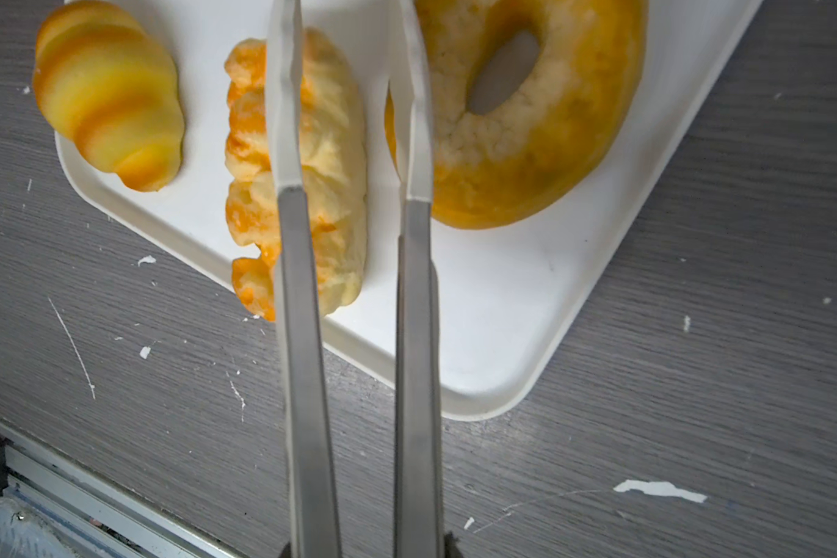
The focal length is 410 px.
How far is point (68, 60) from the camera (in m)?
0.19
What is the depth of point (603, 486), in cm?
19.2
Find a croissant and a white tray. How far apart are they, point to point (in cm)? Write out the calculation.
Croissant: pixel (106, 72), depth ~ 19.4 cm
White tray: pixel (517, 276), depth ~ 18.4 cm
Offset in the image plane ~ 21.2 cm
Depth offset = 19.4 - 18.4 = 1.0 cm
Distance = sqrt(offset in the image plane**2 + depth offset**2) = sqrt(21.2**2 + 1.0**2) = 21.2 cm
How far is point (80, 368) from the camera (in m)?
0.31
